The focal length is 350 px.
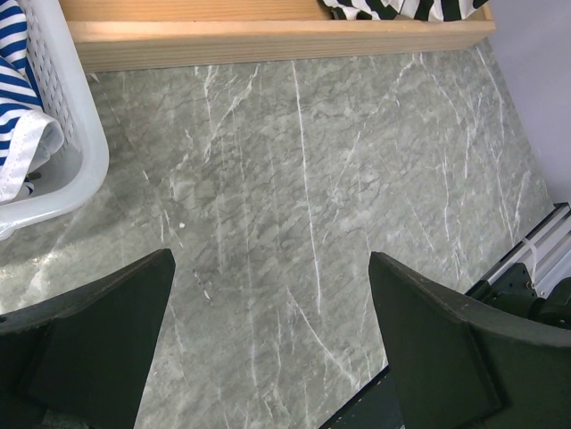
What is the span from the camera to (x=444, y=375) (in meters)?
0.080

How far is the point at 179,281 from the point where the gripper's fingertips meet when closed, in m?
0.201

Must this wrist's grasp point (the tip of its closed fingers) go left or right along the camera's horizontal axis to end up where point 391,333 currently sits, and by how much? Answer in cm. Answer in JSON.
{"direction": "right", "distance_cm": 4.3}

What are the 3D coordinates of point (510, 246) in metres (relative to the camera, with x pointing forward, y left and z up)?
(0.543, -0.356, -0.046)

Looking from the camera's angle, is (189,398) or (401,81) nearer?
(189,398)

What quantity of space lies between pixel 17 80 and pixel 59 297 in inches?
7.75

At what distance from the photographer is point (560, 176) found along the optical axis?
60.2cm

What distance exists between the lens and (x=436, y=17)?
0.410 metres

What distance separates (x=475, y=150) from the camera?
1.742 feet

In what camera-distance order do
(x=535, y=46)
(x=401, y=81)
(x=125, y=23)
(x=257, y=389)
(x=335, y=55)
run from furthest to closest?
(x=535, y=46), (x=401, y=81), (x=335, y=55), (x=257, y=389), (x=125, y=23)

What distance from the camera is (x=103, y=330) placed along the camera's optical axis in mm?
93

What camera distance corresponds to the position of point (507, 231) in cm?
54.4

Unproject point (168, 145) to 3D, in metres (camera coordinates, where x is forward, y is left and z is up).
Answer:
(0.332, 0.111, 0.068)

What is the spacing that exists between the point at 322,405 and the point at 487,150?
17.67 inches

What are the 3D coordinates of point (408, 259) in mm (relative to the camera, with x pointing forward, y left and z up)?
(447, -159, -55)

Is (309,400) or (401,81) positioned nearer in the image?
(309,400)

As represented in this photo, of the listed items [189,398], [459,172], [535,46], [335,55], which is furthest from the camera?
[535,46]

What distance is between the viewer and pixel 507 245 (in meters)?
0.540

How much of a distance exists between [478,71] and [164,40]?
1.642ft

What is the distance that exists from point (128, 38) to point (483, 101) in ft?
1.725

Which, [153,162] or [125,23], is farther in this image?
[153,162]

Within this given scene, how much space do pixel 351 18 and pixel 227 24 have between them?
0.528ft

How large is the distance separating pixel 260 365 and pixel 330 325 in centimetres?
8.9

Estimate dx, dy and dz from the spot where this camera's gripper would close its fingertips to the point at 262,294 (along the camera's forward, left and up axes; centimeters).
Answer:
(20.8, 1.6, -6.2)

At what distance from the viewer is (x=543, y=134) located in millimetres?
592

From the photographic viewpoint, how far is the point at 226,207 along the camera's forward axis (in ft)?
1.148

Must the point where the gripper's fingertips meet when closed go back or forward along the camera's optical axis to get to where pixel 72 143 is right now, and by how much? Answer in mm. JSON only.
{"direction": "forward", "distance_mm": 76}
